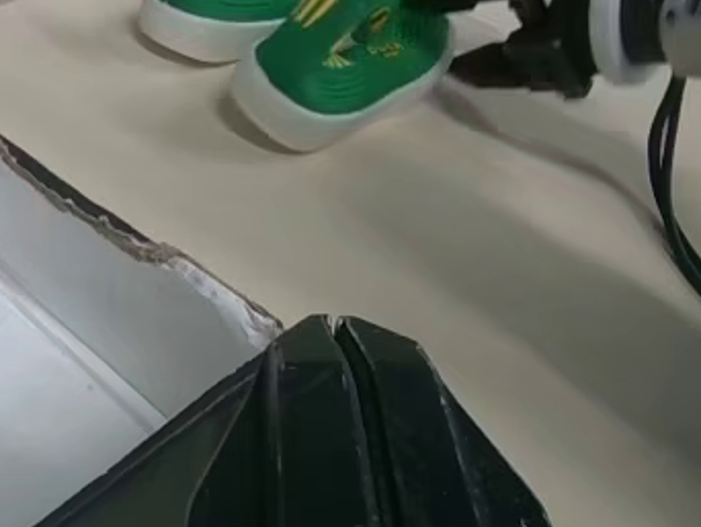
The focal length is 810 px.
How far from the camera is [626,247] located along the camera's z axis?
373 mm

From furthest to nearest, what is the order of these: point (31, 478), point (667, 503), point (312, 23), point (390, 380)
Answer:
point (312, 23) > point (667, 503) > point (31, 478) > point (390, 380)

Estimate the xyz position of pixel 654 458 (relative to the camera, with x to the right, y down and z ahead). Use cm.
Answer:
(10.0, 6.5, 27.6)

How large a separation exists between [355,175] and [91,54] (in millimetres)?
140

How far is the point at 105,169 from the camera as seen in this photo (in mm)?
315

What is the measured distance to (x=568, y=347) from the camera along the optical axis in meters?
0.308

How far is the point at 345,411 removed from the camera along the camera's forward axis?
0.073 metres

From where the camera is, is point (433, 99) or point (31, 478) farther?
point (433, 99)

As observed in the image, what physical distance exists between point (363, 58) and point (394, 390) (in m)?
0.322

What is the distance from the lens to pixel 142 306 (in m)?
0.203

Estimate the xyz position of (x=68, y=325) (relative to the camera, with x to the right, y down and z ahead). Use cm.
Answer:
(-8.4, 1.8, 23.4)

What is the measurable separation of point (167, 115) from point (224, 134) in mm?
27

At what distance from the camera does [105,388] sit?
0.741 feet

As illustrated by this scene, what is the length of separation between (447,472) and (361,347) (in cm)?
1.7

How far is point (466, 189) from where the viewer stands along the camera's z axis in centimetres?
37.5

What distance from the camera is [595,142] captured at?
444 millimetres

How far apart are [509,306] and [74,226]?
0.576ft

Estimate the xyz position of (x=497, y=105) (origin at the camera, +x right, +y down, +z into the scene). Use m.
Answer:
(0.077, -0.084, 0.448)

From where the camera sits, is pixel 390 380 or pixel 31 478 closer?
pixel 390 380

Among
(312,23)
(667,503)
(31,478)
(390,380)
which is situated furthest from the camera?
(312,23)

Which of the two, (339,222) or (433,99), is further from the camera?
(433,99)

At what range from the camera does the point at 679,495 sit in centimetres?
26.6

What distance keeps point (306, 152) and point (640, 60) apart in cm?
14.8
